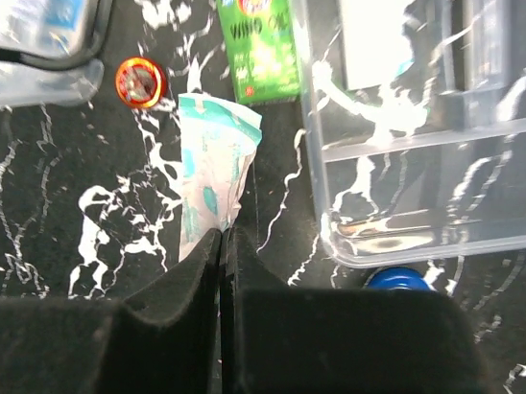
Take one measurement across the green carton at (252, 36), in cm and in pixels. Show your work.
Real size ~ 3.0 cm
Endpoints: (225, 42), (292, 29)
Size in the image = sqrt((292 - 225)**2 + (42 - 29)**2) = 68 px
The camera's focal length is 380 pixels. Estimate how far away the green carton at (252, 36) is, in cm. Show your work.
Distance = focal length * real size / size in the image = 380 * 3.0 / 68 = 16.8 cm
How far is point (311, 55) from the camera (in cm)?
18.8
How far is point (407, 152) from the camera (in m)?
0.196
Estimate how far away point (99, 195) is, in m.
0.217
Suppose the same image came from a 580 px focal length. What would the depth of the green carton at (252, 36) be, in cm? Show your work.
Distance = focal length * real size / size in the image = 580 * 3.0 / 68 = 25.6 cm
